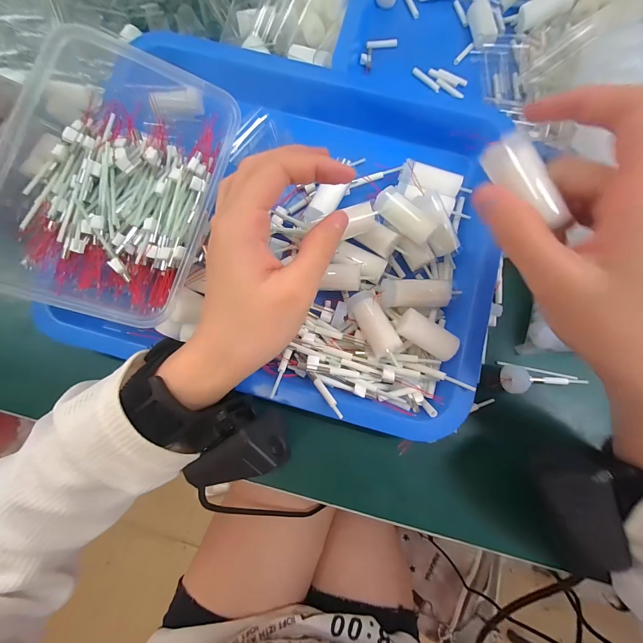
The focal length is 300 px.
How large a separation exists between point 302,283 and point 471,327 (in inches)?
5.19

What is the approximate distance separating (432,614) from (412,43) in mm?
923

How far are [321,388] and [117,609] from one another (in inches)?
43.13

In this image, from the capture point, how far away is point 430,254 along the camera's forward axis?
0.232m

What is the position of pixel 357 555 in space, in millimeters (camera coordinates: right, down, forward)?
(47, 309, 389)

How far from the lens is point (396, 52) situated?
0.938ft

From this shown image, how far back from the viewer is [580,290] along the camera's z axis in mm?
129

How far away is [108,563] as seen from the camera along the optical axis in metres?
0.816

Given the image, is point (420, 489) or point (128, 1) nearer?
point (420, 489)

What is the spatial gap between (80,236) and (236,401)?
0.148m

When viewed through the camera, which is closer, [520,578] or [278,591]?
[278,591]

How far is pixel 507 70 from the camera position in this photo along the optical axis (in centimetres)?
28.9

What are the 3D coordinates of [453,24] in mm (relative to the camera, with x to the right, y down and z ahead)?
(136, -304, 302)

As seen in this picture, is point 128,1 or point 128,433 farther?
point 128,1

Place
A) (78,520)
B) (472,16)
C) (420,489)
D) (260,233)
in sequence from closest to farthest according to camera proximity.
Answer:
(260,233) < (78,520) < (420,489) < (472,16)

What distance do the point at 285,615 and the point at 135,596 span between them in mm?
852

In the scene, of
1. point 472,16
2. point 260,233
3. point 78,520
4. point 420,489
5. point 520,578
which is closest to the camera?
point 260,233

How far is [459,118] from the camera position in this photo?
0.789 feet

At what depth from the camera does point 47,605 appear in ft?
0.590

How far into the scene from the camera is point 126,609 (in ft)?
2.652

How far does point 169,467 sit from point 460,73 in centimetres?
40.9

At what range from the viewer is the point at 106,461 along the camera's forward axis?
0.153 metres

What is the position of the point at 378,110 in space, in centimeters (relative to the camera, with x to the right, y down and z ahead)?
(4.9, -18.2, 25.4)
